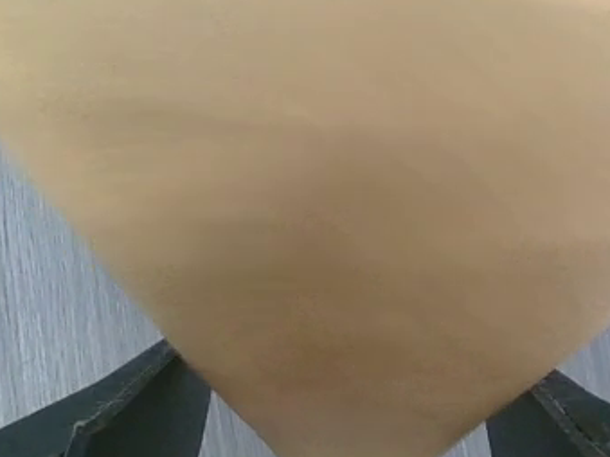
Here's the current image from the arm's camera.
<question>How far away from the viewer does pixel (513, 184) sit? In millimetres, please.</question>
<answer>Approximately 86mm.</answer>
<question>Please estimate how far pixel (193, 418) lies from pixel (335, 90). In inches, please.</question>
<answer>Close to 3.0in.</answer>
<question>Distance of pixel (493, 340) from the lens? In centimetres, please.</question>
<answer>It's about 9.8cm away.</answer>
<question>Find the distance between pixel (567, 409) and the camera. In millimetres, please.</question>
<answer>96mm or so.</answer>
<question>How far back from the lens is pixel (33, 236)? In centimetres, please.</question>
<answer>The camera is 38.9cm from pixel (33, 236).</answer>
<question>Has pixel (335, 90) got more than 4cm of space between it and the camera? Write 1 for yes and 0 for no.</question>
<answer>1</answer>
